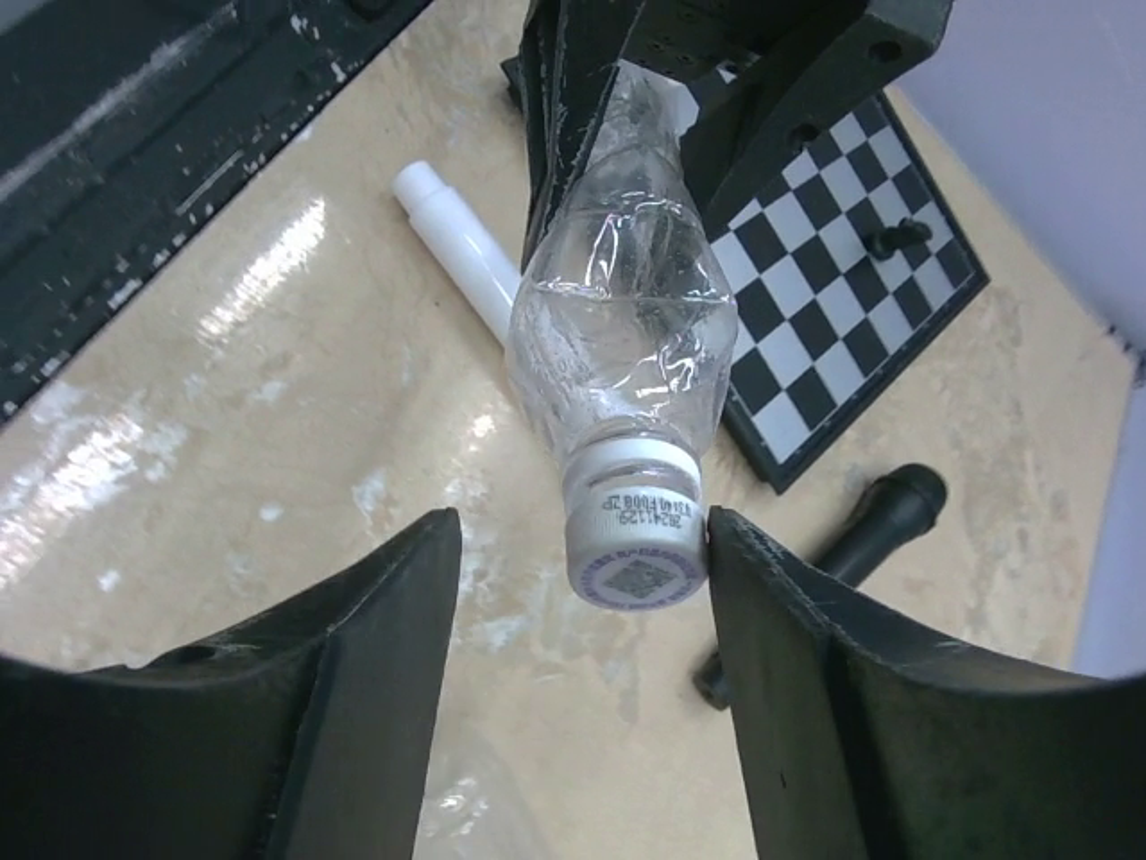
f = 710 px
Roughly where is the bottle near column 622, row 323 relative to the camera, in cm? Use x forward, y right, z up for the axes and give x, y, z. (16.7, 0.8, 2.8)
